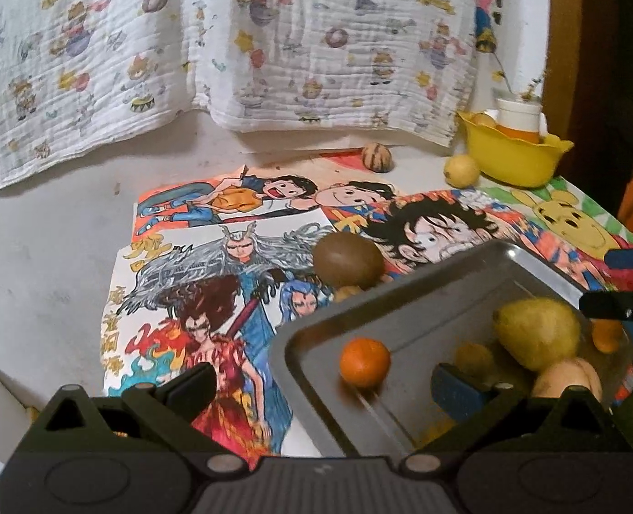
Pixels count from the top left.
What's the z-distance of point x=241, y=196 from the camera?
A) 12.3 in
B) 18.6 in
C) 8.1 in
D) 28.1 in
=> B) 18.6 in
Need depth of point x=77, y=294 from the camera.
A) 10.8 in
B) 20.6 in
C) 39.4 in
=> B) 20.6 in
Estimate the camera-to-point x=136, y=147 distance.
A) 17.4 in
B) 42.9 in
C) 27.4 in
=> A) 17.4 in
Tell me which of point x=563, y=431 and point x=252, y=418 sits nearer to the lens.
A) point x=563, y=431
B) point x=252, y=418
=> A) point x=563, y=431
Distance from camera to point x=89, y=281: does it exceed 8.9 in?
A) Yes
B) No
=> A) Yes
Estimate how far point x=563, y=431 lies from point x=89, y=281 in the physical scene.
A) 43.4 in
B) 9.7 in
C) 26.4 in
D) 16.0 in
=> C) 26.4 in
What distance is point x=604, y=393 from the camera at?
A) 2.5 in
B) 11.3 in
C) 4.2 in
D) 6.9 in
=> D) 6.9 in
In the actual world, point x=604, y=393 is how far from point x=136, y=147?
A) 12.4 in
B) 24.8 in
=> B) 24.8 in
